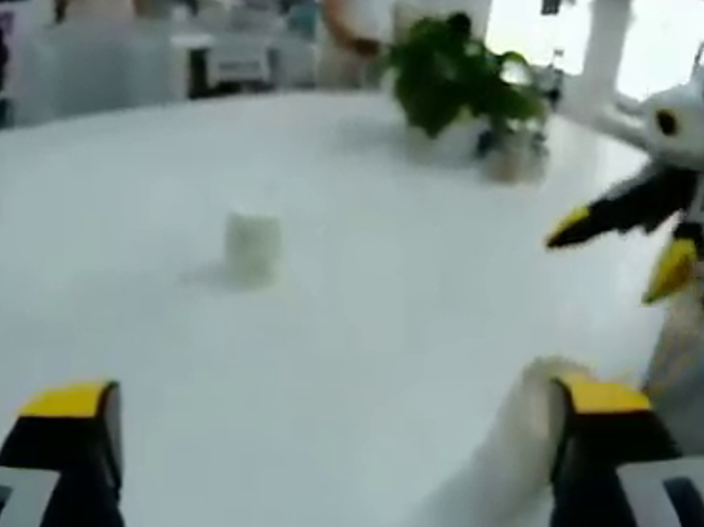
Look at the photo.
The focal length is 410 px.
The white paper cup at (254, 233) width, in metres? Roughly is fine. 0.06 metres
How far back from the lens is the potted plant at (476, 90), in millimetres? 754 millimetres
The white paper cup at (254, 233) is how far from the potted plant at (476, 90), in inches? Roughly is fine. 23 inches
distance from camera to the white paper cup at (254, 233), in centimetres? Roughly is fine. 41 centimetres
